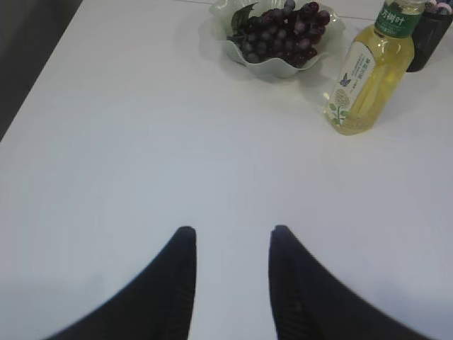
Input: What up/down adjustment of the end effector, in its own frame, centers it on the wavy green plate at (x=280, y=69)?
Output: 1.1 cm up
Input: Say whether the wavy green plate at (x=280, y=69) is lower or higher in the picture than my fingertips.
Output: higher
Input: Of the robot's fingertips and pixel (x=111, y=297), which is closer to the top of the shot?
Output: the robot's fingertips
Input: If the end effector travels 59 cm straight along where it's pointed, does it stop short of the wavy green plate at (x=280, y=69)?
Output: no
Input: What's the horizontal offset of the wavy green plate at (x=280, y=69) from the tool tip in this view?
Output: 7.4 cm to the right
